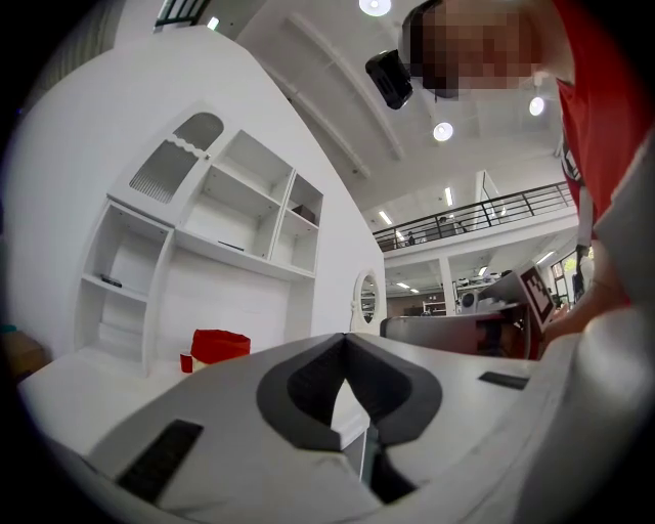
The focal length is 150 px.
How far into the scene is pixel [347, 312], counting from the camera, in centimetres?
Around 141 cm.

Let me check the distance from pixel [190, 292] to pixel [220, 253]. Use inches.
That's roughly 9 in.

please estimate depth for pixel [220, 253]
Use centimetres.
Depth: 57 cm.

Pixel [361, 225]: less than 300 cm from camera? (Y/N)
Y

